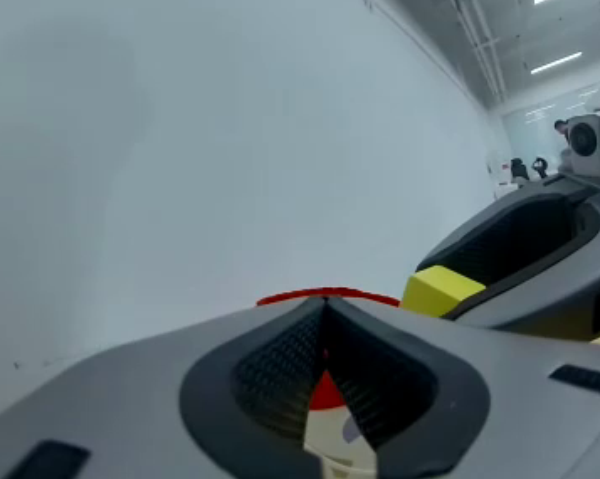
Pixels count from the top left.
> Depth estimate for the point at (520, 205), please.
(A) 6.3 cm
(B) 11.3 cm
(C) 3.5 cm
(B)
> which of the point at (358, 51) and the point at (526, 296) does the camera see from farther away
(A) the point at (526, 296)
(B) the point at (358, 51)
(B)
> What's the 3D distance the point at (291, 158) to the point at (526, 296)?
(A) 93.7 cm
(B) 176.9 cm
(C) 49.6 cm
(C)
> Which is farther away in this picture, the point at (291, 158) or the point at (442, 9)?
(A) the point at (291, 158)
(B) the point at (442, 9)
(B)
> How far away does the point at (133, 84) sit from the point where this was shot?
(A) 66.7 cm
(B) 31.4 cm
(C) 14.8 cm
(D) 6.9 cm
(B)
